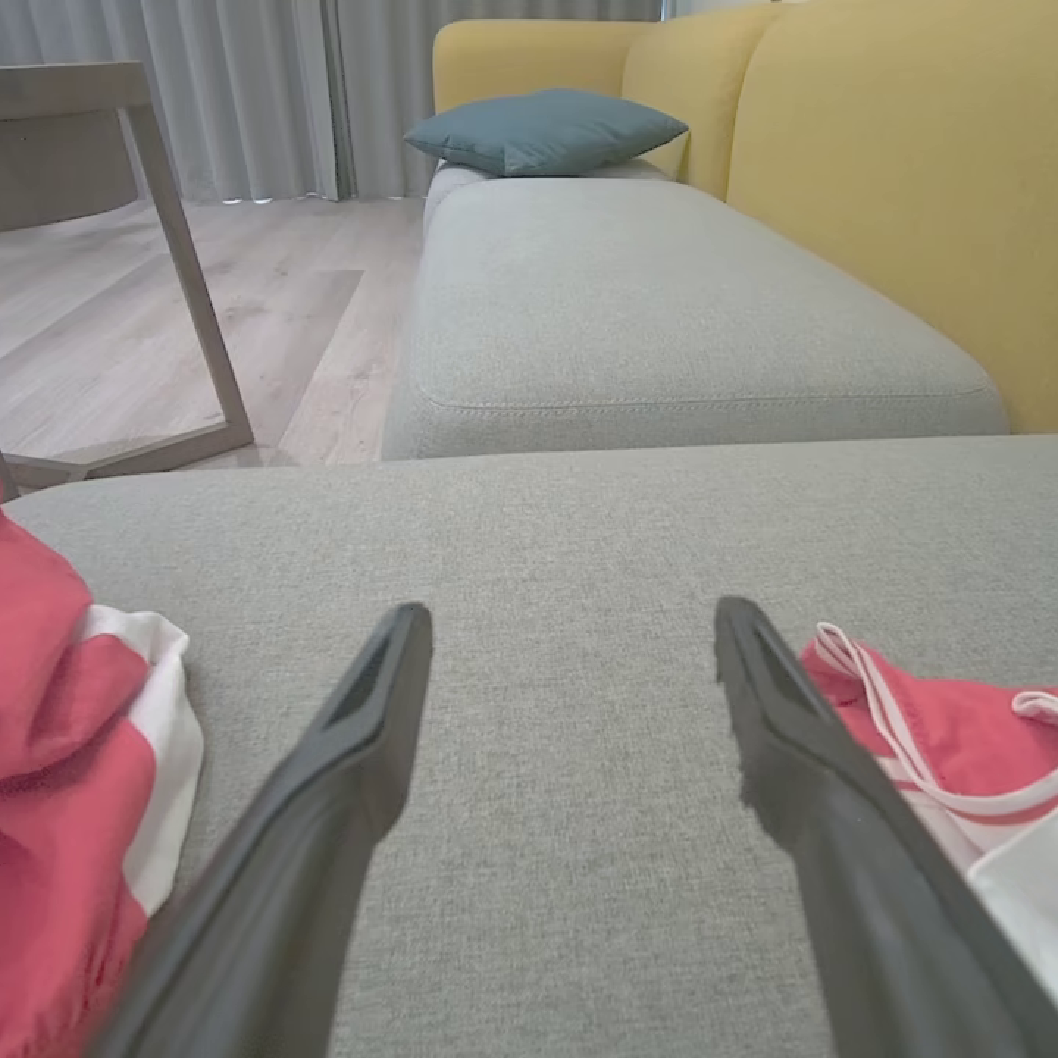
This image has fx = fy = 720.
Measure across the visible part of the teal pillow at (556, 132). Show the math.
Physical size ~ 63.3 cm
Edge pixels: (409, 132), (682, 132)
Apparent size = 682 - 409 = 273 px
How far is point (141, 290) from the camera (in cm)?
205.8
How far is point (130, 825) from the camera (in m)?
0.18
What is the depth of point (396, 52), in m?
3.06
